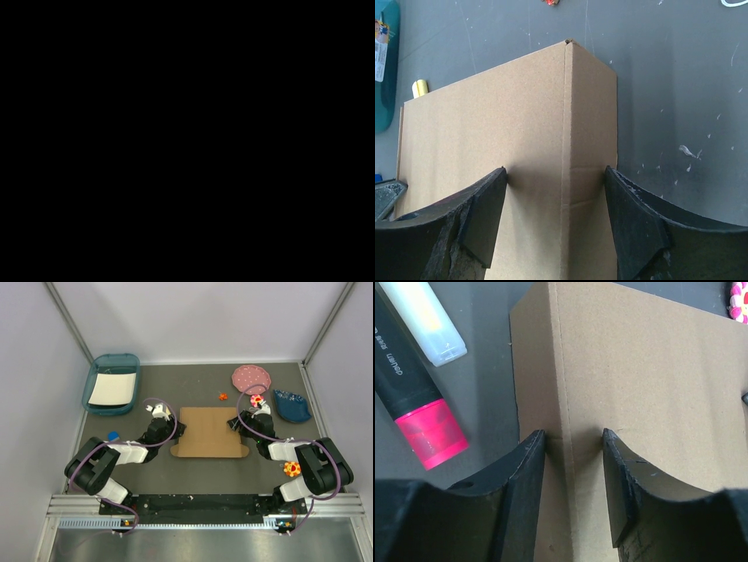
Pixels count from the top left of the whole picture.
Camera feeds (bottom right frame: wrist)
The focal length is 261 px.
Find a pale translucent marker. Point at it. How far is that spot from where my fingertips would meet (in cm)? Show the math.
Where the fingertips would meet: pixel (573, 436), depth ≈ 14.9 cm
Pale translucent marker: pixel (412, 296), depth ≈ 14.6 cm
Ahead = object depth - fingertip depth = 14.6 - 14.9 = -0.3 cm
Right of the fingertips ≈ -9.2 cm
Down from the fingertips ≈ -8.0 cm
Total distance = √(ahead² + right² + down²) = √((-0.3)² + (-9.2)² + (-8.0)²) = 12.2 cm
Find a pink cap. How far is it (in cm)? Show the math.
Pixel: (433, 434)
Edges: (418, 407), (446, 459)
Apparent size = √((446 - 418)² + (459 - 407)²) = 59 px
True size ≈ 3.2 cm
Depth = focal length · true size / apparent size = 261 · 3.2 / 59 = 14.2 cm
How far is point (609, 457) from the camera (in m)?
0.115
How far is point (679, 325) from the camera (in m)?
0.202
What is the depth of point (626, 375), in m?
0.164
